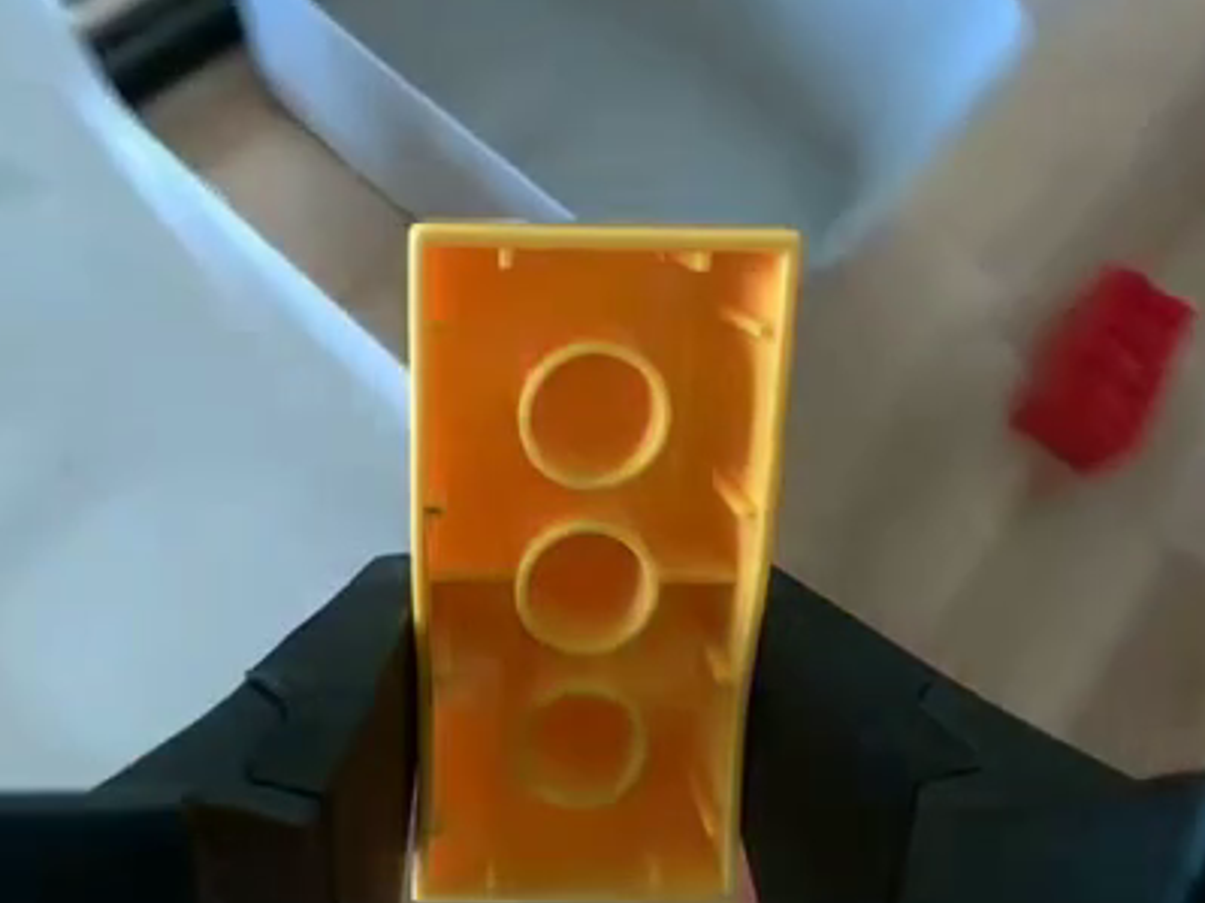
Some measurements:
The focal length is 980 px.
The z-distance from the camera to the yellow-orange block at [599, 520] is eight centimetres.
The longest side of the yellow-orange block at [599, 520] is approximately six centimetres.
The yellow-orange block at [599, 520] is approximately three centimetres in width.
